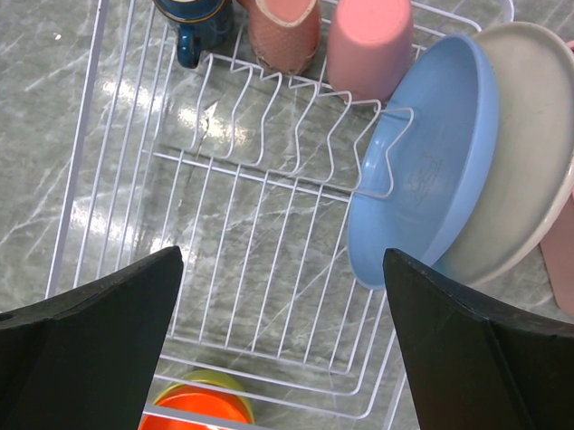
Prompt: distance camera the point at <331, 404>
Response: 0.429 m

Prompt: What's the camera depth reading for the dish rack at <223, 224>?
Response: 0.400 m

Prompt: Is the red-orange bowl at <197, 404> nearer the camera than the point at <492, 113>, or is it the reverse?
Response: the point at <492, 113>

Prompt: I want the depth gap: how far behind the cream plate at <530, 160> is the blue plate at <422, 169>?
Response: 0.073 m

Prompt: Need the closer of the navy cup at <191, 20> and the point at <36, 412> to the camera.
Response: the point at <36, 412>

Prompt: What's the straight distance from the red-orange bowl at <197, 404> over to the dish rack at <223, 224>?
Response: 0.183 m

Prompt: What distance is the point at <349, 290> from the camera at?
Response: 0.412 m

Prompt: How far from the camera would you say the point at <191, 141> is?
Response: 0.389 m

